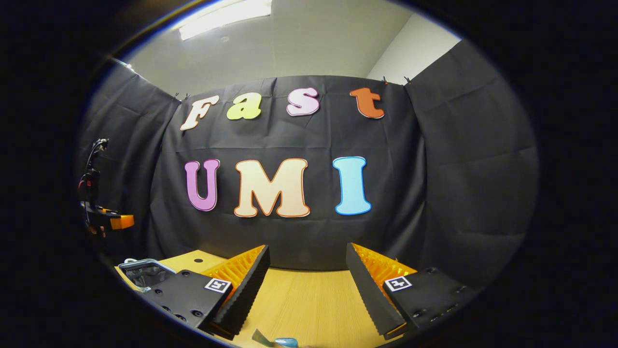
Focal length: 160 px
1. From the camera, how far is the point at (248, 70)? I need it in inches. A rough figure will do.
Around 69 in
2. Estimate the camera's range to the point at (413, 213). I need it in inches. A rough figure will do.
Around 28 in
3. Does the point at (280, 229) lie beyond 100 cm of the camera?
No
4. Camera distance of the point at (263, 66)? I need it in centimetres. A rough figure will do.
Around 175 cm
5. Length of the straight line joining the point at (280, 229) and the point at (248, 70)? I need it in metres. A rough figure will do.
Around 2.62 m
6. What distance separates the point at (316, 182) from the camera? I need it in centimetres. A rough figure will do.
Around 73 cm
